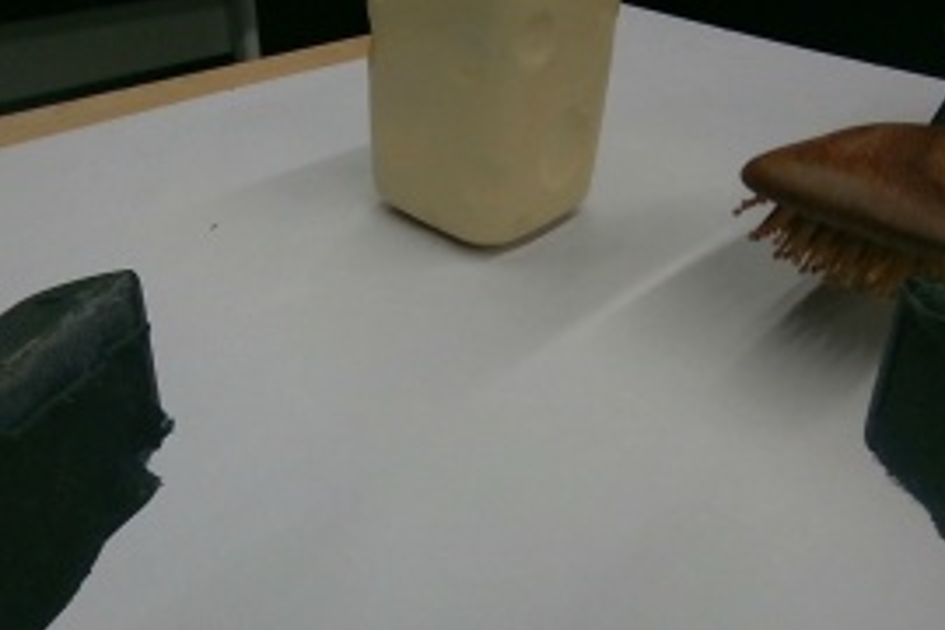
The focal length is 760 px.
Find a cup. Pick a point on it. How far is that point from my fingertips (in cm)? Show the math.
Where the fingertips would meet: at (531, 376), depth ≈ 11.2 cm
Cup: at (495, 5), depth ≈ 25.9 cm
Ahead = object depth − fingertip depth = 25.9 − 11.2 = 14.7 cm
Right of the fingertips ≈ 0.2 cm
Down from the fingertips ≈ -11.8 cm
Total distance = √(ahead² + right² + down²) = √(14.7² + 0.2² + (-11.8)²) = 18.9 cm
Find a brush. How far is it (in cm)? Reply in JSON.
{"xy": [908, 201], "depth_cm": 24.9}
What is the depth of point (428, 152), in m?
0.31
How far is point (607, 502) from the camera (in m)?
0.21
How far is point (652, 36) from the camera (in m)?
0.62
